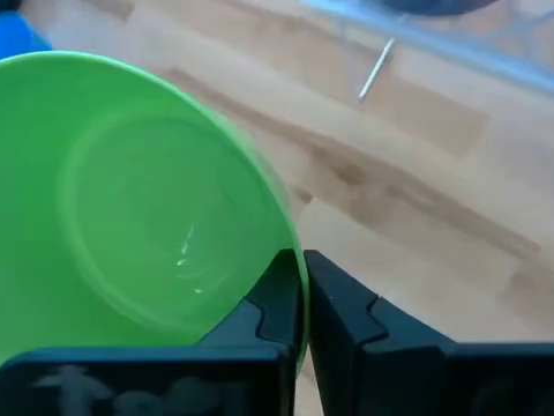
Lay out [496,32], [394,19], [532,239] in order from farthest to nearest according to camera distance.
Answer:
[394,19] > [496,32] > [532,239]

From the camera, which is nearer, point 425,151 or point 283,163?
point 425,151

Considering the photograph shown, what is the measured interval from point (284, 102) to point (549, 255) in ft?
0.855

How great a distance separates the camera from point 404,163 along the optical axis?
1.079 ft

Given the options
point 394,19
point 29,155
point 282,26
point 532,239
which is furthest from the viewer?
point 282,26

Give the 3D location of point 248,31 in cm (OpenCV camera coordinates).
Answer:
(-3.0, -18.7, 39.8)

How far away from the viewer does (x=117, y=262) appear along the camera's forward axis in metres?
0.150

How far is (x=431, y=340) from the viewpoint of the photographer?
0.060 m

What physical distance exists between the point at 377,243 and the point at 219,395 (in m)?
0.310

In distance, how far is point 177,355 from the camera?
0.114 ft

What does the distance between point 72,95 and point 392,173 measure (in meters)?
0.274

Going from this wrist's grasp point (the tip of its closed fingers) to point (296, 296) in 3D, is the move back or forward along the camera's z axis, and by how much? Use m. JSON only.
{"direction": "back", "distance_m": 0.033}

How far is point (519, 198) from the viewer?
0.970 feet

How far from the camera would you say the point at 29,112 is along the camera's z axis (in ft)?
0.369

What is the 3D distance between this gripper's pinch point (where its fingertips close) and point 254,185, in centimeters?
3.8

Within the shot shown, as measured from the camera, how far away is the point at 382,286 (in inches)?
12.79

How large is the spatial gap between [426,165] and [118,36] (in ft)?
1.303

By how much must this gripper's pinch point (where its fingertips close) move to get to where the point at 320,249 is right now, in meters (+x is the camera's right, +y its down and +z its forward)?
(0.030, 0.019, 0.238)

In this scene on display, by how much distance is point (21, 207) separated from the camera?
0.432 feet

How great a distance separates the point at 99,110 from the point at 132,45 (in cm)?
38.8

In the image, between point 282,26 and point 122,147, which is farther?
point 282,26

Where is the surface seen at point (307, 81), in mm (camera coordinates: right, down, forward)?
(30, -124, 369)

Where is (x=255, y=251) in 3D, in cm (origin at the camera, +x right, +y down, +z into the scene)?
(-0.8, 1.6, 13.8)

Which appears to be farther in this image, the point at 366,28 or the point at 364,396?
the point at 366,28

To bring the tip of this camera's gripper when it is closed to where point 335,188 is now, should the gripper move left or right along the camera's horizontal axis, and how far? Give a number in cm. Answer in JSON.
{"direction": "right", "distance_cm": 4.4}

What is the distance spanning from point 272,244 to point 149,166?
5.3cm

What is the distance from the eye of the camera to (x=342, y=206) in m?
0.344
